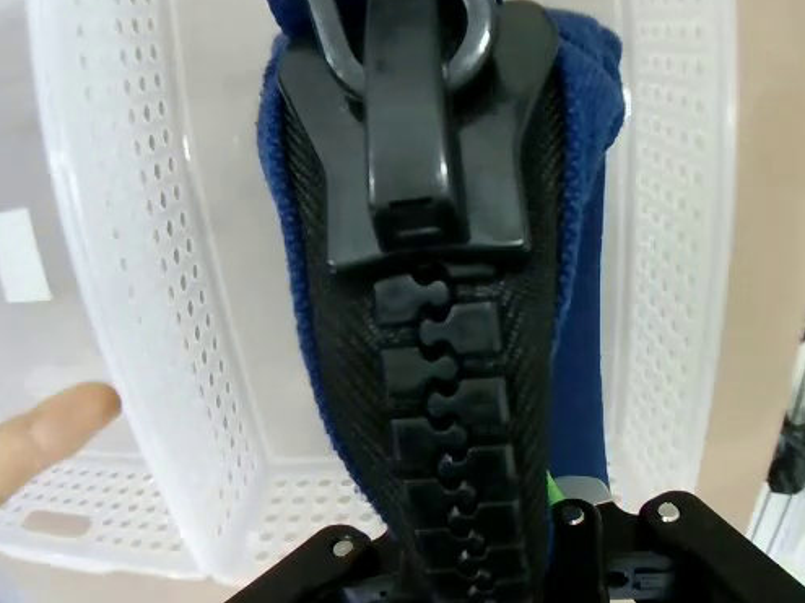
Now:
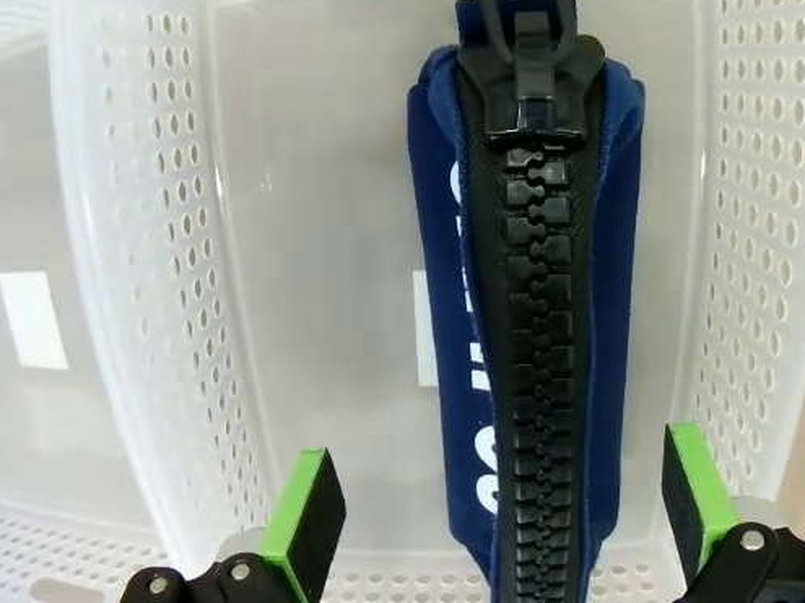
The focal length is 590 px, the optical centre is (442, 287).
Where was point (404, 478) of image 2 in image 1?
hidden
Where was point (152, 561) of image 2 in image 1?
[137, 484]
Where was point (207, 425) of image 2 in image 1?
[176, 328]
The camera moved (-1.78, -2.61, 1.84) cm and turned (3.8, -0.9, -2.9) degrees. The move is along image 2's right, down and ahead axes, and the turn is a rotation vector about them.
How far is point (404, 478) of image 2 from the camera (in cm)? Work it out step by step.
In image 1: hidden, so can't triangulate
Depth ≈ 25.8 cm
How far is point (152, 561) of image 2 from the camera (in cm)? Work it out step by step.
In image 1: (137, 484)
Lens distortion: too large to triangulate
Depth ≈ 26.4 cm
